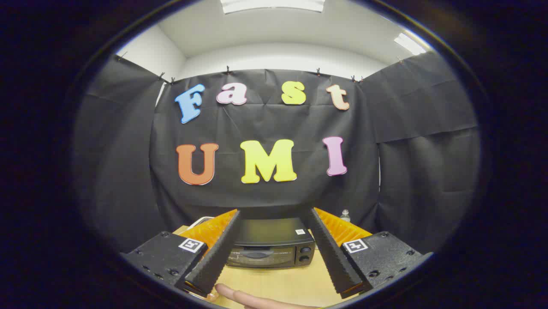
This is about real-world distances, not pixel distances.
I want to know how far the point at <355, 131> is from the point at <329, 169>. 428 mm
At which pixel can you see a black toaster oven, and how far away, in millimeters? <269, 244>, 353 mm
Does the point at <382, 179> appear deeper in the image than the point at <207, 218>? Write 1 for yes and 0 for no. 1
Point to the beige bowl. beige bowl not visible
